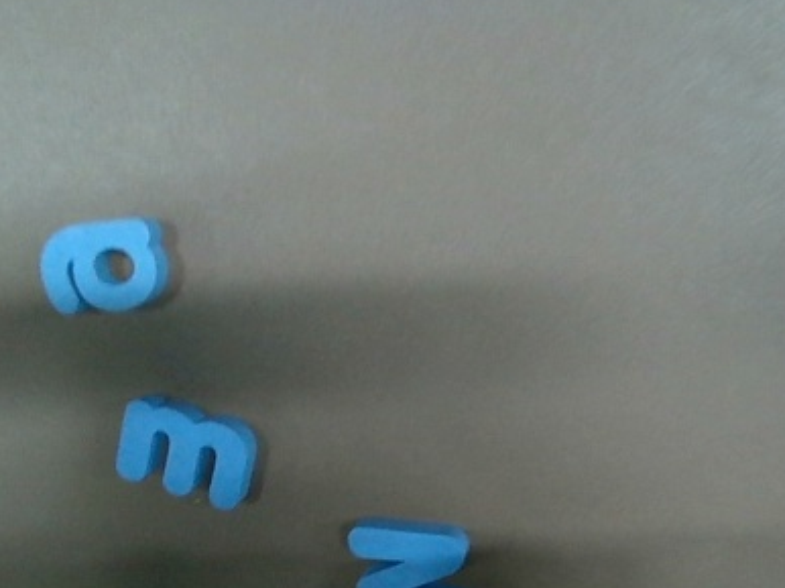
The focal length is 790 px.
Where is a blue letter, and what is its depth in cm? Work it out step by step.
Position in the image: (210, 450)
Opposite edges: (121, 433), (253, 469)
Span in pixels = √((253 − 121)² + (469 − 433)²) = 137 px
Real span ≈ 3.8 cm
Distance from the camera = focal length × real span ÷ span in pixels = 790 × 3.8 ÷ 137 = 21.9 cm
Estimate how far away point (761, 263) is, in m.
0.197
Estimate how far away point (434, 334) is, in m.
0.210
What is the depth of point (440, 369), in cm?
21.2
